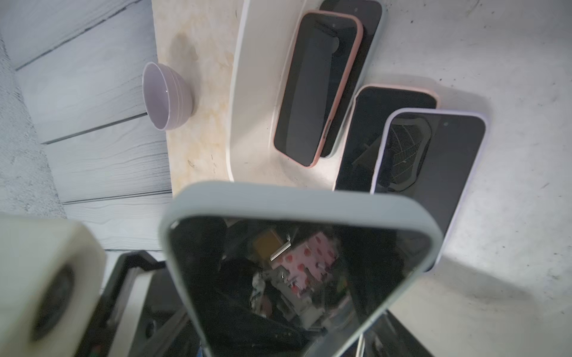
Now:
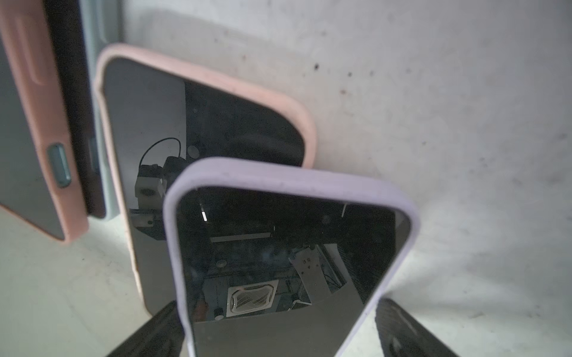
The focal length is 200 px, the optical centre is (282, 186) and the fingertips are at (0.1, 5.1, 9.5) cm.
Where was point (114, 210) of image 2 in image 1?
[337, 147]
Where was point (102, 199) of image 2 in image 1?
[333, 140]
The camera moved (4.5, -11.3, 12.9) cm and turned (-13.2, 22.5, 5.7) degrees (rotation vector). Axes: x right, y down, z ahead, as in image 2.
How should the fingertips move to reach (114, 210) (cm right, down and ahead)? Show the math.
Match in image 1: (337, 147)
Lens distortion: small
Corrected for the turn = (337, 147) rotated by (13.2, -22.5, -5.7) degrees = (251, 96)
Shift in x = 251 - 114 = 137 px
Pixels from centre = 251 - 282 = -31 px
Depth = (focal length · move right - pixels from centre · move ahead) / shift = (200 · 4.5 - (-31) · 12.9) / 137 = (900 - (-399.9)) / 137 = 1299.9 / 137 = 9.5 cm
Right of the camera ≈ -7.9 cm
Down from the camera ≈ 1.0 cm
From the fingertips = (right, down, depth) - fingertips = (-7.9, 1.0, 9.5) - (0.1, 5.1, 9.5) = (-8.0, -4.1, 0.0) cm
Between the fingers? no
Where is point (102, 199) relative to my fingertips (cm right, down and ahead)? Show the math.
Match in image 1: (333, 140)
Lens distortion: small
Corrected for the turn = (333, 140) rotated by (13.2, -22.5, -5.7) degrees = (246, 87)
Shift in x = 246 - 102 = 144 px
Pixels from centre = 246 - 282 = -36 px
Depth = (focal length · move right - pixels from centre · move ahead) / shift = (200 · 4.5 - (-36) · 12.9) / 144 = (900 - (-464.4)) / 144 = 1364.4 / 144 = 9.5 cm
Right of the camera = (x - centre x) · depth / focal length = (102 - 282) · 9.5 / 200 = -8.6 cm
Down from the camera = (y - centre y) · depth / focal length = (199 - 186) · 9.5 / 200 = 0.6 cm
From the fingertips = (right, down, depth) - fingertips = (-8.6, 0.6, 9.5) - (0.1, 5.1, 9.5) = (-8.7, -4.5, 0.0) cm
Between the fingers? no
